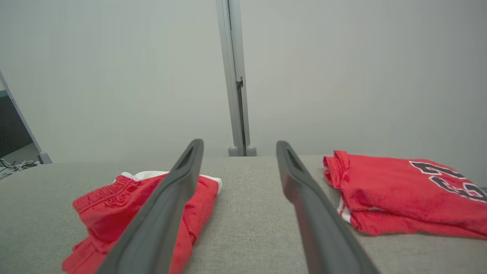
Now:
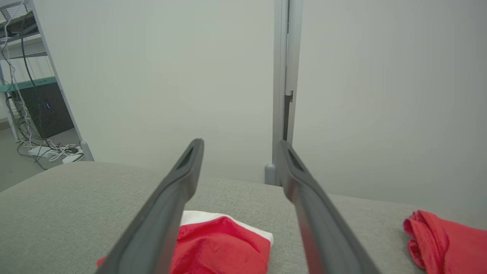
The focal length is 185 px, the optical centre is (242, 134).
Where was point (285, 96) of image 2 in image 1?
[236, 82]
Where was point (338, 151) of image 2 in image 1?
[288, 127]
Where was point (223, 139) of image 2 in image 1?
[187, 130]
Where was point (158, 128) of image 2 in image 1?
[122, 127]
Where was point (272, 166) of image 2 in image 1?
[235, 147]
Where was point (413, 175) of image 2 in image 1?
[349, 139]
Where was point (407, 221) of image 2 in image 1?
[324, 158]
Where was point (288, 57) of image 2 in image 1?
[234, 48]
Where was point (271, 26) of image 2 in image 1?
[216, 21]
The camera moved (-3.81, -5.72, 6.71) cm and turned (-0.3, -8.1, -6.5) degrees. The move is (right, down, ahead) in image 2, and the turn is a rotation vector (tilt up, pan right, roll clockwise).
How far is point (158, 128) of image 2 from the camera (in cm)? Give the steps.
Same point in image 1: (122, 127)
Lens distortion: small
Without the rotation = (122, 127) rotated by (0.3, 8.1, 6.5) degrees = (158, 115)
Shift in y = 115 - 128 = -13 px
Pixels from centre = 115 - 134 = -19 px
Depth = (focal length * move down - pixels from centre * move ahead) / shift = (185 * (-5.72) - (-19) * 6.71) / (-13) = (-1058.2 - (-127.49)) / (-13) = -930.71 / (-13) = 71.6 cm
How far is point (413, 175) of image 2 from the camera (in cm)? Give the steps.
Same point in image 1: (349, 139)
Lens distortion: too large to triangulate
Depth ~ 51.2 cm
